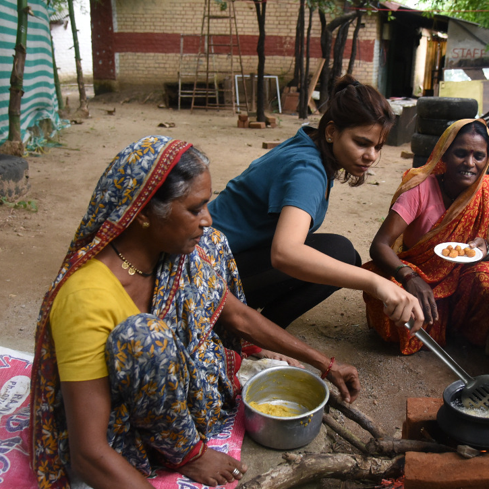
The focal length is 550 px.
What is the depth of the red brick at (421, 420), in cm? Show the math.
Edges: (422, 397), (422, 440)
Real size ≈ 15.5 cm
Size in the image = 440 - 397 = 43 px
Distance = focal length * real size / size in the image = 550 * 15.5 / 43 = 198.3 cm
